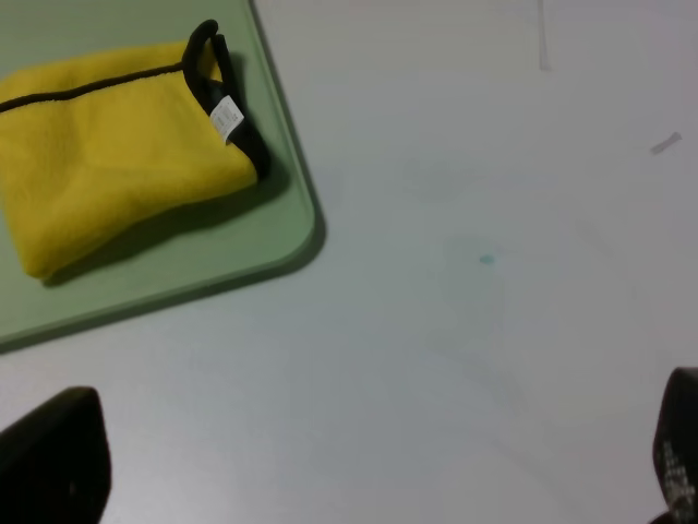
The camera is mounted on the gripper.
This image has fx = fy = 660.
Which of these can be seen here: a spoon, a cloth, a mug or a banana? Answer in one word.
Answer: Cloth
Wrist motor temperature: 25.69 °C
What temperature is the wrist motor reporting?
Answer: 25.69 °C
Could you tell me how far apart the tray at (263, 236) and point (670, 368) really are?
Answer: Around 263 millimetres
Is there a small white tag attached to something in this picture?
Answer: Yes, there is a small white tag in view.
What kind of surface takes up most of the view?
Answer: A pale, lightly marked tabletop
